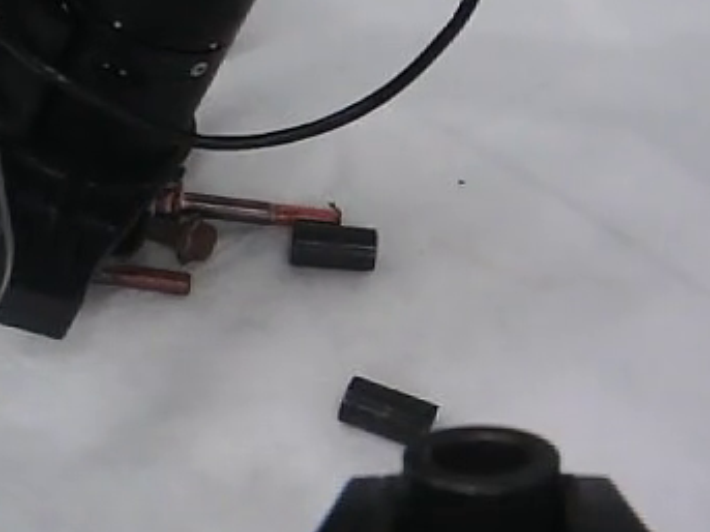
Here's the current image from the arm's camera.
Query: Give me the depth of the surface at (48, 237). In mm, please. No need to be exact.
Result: Relative to the camera, the surface at (48, 237) sits at a depth of 325 mm.
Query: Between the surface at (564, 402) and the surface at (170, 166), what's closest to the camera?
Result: The nearer to the camera, of the surface at (564, 402) and the surface at (170, 166), is the surface at (170, 166).
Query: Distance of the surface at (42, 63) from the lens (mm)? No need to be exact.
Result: The scene depth at the surface at (42, 63) is 292 mm.
